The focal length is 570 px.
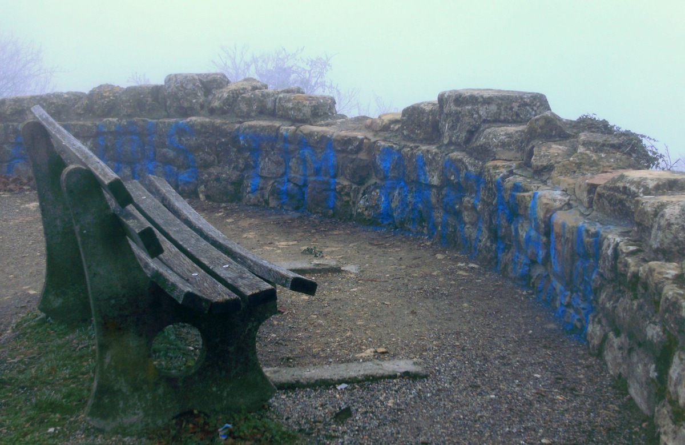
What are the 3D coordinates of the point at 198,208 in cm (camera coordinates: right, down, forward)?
(-145, -14, 575)

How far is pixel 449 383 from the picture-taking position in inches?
95.2

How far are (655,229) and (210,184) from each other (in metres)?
4.57

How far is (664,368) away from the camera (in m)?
1.91

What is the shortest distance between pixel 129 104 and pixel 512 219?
4.59m

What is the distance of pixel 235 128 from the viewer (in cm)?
579

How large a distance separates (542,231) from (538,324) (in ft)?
1.67

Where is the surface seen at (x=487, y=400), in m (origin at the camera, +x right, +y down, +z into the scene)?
(0.58, 0.72, 2.29)

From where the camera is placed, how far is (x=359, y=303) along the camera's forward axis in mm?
3416

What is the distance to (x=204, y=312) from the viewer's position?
2.02 m

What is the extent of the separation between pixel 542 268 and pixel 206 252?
1.92 meters

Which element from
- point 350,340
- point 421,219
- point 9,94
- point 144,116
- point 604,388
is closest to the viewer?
point 604,388

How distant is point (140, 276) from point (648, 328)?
1807 mm

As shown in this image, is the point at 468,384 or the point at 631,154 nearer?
the point at 468,384

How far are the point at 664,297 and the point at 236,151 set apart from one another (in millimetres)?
4610

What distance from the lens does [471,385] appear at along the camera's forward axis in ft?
7.87

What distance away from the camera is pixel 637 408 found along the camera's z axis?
2135 mm

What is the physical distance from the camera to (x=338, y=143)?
17.0ft

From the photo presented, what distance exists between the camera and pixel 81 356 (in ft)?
8.30

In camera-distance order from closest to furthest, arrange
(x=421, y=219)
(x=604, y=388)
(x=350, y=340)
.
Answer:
1. (x=604, y=388)
2. (x=350, y=340)
3. (x=421, y=219)

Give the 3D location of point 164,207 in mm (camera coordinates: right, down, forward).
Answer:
(-1018, -85, 3250)

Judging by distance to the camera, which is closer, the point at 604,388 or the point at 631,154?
the point at 604,388

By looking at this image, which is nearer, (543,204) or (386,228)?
(543,204)
